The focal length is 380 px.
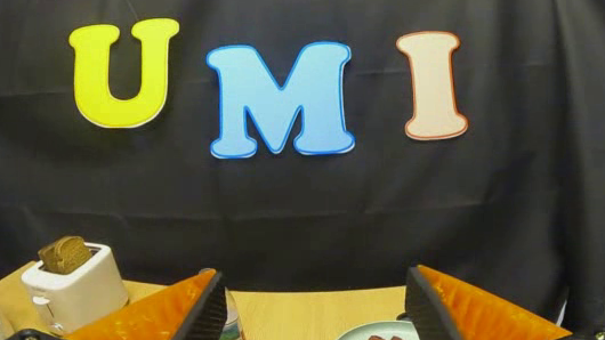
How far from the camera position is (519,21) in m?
0.75

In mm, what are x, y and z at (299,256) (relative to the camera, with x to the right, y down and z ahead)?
(-8, 240, 875)

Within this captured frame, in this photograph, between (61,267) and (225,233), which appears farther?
(225,233)

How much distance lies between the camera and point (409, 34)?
2.591 ft

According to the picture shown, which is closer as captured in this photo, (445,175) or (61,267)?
(61,267)

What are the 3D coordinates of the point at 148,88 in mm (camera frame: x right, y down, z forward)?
(-384, -218, 834)

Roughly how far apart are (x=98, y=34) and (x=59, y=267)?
66.9 cm

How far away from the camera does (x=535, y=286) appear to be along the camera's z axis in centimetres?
79.3

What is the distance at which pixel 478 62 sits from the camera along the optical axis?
786 mm

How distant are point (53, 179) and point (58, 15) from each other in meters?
0.53

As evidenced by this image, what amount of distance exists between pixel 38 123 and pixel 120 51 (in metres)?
0.35

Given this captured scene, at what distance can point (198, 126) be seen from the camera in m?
0.85

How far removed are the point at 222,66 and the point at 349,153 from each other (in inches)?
14.90

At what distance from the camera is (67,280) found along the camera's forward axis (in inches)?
21.00

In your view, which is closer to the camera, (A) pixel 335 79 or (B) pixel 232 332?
(B) pixel 232 332

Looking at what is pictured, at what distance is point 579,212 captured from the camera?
2.240 feet

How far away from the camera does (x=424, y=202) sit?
0.83 m
